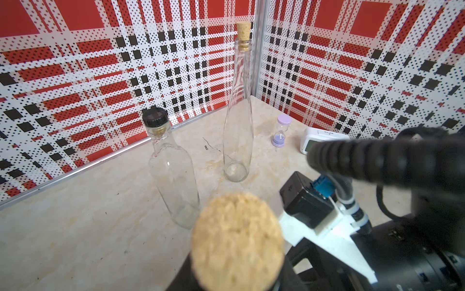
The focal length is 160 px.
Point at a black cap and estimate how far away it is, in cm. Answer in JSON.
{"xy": [155, 114], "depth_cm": 20.5}
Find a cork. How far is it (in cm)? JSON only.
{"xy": [246, 35], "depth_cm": 25.3}
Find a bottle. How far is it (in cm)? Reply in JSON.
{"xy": [170, 162], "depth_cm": 24.3}
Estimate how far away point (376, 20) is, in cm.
42.9
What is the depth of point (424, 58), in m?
0.395
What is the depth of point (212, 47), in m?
0.605
